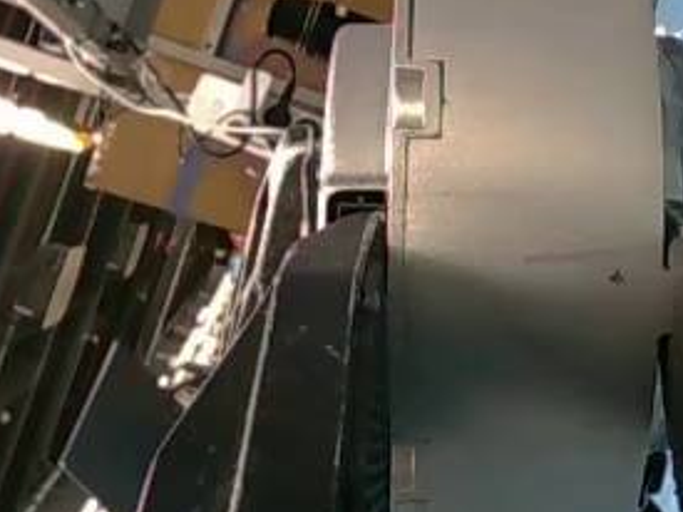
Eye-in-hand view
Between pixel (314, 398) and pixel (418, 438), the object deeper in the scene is pixel (418, 438).
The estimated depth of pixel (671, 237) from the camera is 88 mm.
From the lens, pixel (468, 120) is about 91 mm away.
